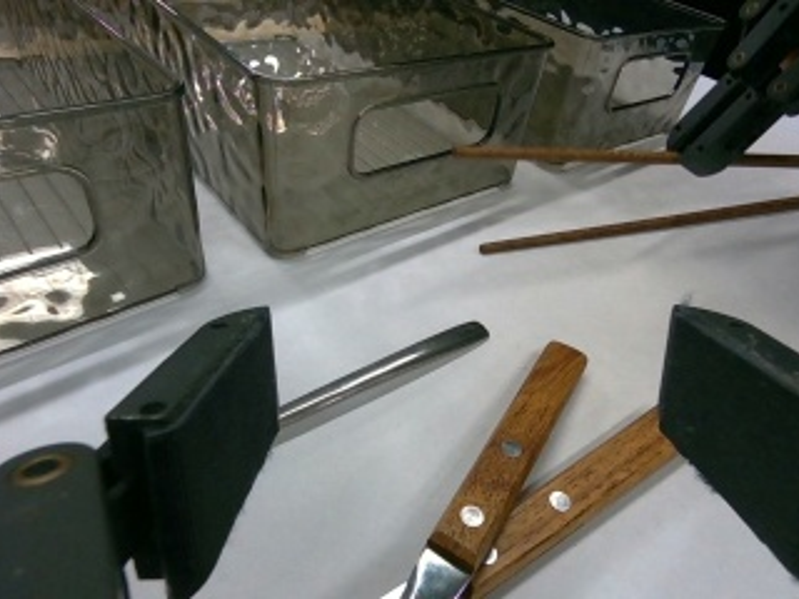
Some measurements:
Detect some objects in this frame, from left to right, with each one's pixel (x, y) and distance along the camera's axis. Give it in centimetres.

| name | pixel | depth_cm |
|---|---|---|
| transparent gray plastic bin | [313, 121] | 19.5 |
| silver metal utensil | [318, 408] | 17.6 |
| wooden handle knife | [470, 525] | 13.3 |
| transparent gray plastic bin | [617, 73] | 30.8 |

